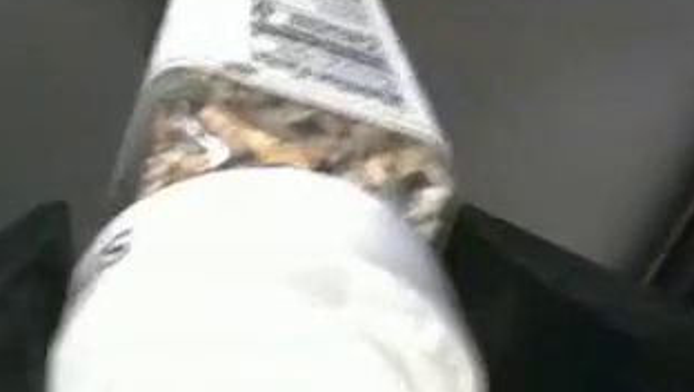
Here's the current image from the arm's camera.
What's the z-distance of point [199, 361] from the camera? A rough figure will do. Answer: 72mm
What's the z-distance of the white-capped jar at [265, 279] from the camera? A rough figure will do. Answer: 69mm
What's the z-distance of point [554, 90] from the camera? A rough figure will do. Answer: 189mm
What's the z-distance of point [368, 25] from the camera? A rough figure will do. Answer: 121mm
